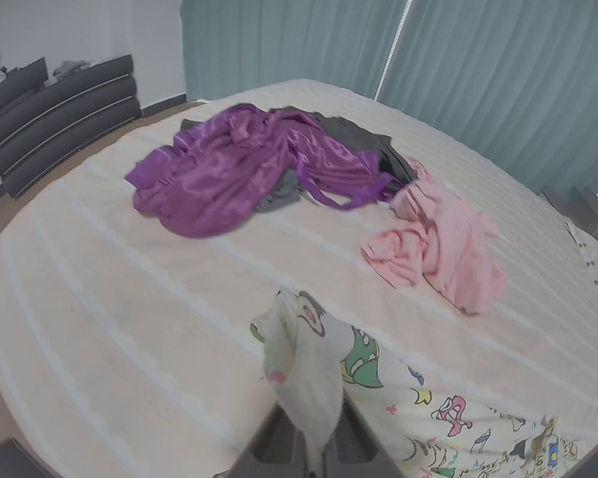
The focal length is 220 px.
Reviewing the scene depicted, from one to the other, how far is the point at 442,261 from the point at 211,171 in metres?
0.312

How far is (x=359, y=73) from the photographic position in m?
1.158

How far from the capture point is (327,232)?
308mm

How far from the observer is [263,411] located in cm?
15.3

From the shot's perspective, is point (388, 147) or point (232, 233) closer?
point (232, 233)

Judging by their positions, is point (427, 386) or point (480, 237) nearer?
point (427, 386)

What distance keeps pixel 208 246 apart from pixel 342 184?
0.227 meters

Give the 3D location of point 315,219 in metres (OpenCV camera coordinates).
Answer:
(0.023, -0.029, 0.321)

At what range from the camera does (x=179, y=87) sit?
169.2cm

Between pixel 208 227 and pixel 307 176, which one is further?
pixel 307 176

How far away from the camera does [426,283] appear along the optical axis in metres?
0.270

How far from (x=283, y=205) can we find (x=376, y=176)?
0.169 m

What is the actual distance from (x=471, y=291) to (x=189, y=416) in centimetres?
34.2

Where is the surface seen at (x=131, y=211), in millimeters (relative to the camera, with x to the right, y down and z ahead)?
(-252, -48, 284)

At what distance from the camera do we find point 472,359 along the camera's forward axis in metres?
0.200

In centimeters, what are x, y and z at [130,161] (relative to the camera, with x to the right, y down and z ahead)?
(-33.7, -16.2, 36.9)

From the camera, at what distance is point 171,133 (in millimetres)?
455

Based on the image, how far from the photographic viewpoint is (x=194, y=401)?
14.9cm

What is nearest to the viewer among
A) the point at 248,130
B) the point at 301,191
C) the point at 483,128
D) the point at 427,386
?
the point at 427,386

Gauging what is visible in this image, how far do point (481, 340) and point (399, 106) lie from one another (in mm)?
1428

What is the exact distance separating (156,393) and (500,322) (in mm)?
456

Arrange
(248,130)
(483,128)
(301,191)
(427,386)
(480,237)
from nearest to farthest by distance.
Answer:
(427,386) → (480,237) → (248,130) → (301,191) → (483,128)

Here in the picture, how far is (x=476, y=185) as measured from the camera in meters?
0.559
